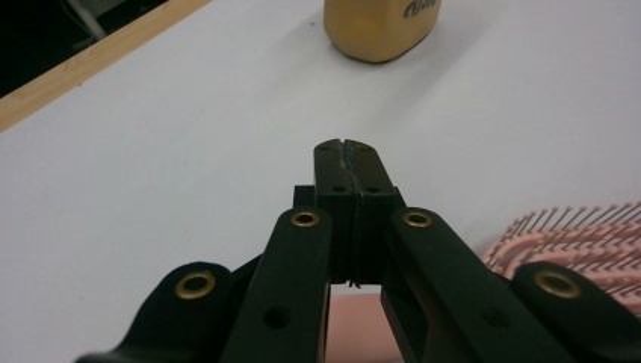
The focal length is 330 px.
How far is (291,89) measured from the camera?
0.229 meters

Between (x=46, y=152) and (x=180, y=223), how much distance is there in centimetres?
13.7

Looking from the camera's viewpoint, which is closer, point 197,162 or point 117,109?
point 197,162

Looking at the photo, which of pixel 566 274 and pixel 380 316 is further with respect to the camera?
pixel 380 316

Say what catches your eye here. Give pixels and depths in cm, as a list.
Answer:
- brush bristles (585, 242): 13.4 cm

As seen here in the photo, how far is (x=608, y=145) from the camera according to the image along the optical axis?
0.166 meters

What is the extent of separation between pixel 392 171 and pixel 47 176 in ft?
0.737

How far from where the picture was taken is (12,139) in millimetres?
246

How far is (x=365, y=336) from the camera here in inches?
5.29

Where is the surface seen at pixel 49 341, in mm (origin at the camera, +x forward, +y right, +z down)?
(153, -128, 75)

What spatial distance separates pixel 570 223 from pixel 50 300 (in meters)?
0.254

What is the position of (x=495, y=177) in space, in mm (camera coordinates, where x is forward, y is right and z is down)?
(166, 88, -2)

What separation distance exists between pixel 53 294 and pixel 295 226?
6.58 inches

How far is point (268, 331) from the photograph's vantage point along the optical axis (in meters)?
0.049

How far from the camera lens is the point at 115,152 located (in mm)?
222

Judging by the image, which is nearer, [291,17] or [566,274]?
[566,274]

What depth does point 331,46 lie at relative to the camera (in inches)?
9.87

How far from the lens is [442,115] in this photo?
0.194 m
